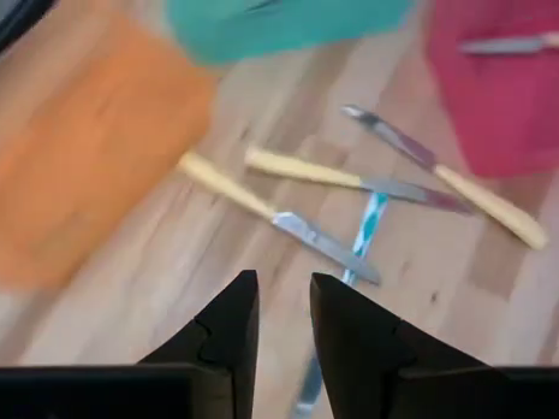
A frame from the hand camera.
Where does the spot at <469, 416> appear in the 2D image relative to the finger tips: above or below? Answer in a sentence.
The spot at <469, 416> appears below the finger tips in the 2D image.
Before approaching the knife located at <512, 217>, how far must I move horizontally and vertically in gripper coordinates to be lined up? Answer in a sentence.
You'd move 222 millimetres right and 58 millimetres down.
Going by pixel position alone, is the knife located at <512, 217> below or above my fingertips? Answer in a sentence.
The knife located at <512, 217> appears above the fingertips in the camera image.
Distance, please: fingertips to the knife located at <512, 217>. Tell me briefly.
About 322 millimetres from the knife located at <512, 217>.
